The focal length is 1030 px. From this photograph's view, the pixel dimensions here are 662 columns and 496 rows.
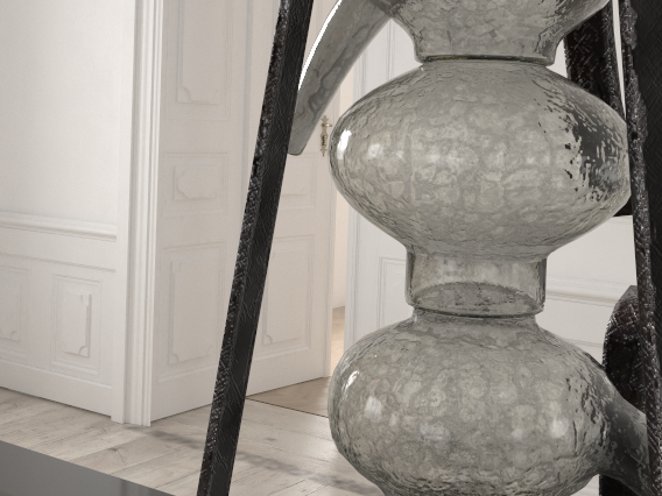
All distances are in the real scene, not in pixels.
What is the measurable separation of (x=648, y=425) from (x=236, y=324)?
0.16 metres

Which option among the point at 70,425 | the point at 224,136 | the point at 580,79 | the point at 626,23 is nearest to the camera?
the point at 626,23

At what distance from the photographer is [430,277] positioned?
0.35m

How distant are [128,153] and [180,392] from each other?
3.49 feet

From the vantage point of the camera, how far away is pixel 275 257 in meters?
4.86

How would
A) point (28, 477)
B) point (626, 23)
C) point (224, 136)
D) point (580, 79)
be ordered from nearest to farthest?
point (626, 23)
point (580, 79)
point (28, 477)
point (224, 136)

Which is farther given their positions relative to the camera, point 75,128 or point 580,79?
point 75,128

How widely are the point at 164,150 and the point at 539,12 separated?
13.2 feet

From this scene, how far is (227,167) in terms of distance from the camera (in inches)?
181

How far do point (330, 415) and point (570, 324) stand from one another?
2.93m

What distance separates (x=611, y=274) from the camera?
313 centimetres

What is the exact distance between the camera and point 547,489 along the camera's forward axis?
33 centimetres

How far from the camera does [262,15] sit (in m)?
4.63

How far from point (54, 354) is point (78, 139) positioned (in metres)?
0.96

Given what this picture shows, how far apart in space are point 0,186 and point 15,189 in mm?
109

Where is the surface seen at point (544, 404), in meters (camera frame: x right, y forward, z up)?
(0.07, 0.33, -0.05)

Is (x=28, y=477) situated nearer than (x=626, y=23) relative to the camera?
No

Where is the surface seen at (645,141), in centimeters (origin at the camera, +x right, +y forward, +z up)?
(9, 29, 3)

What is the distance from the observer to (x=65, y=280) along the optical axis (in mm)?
4536

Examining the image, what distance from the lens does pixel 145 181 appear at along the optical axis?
4208 mm

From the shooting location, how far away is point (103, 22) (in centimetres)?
431

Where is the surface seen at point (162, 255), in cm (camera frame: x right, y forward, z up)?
(-70, 432, -3)

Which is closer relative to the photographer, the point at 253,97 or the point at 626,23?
the point at 626,23
